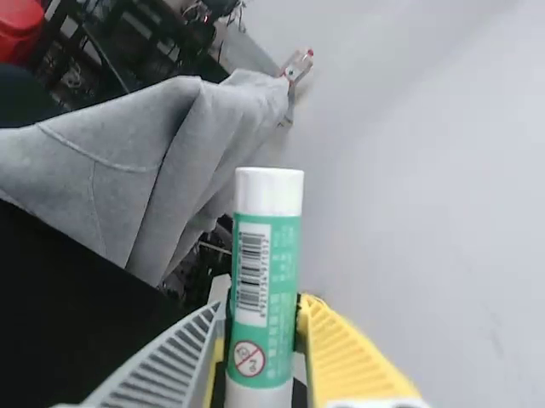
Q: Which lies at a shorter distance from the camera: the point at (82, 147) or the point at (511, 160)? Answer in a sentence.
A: Between the point at (82, 147) and the point at (511, 160), the one closer to the camera is the point at (82, 147).
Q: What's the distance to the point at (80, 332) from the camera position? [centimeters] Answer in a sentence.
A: From where the picture was taken, the point at (80, 332) is about 41.1 centimeters away.
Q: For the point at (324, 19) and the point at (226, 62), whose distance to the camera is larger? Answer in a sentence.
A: Looking at the point at (324, 19) and the point at (226, 62), the one further back is the point at (324, 19).
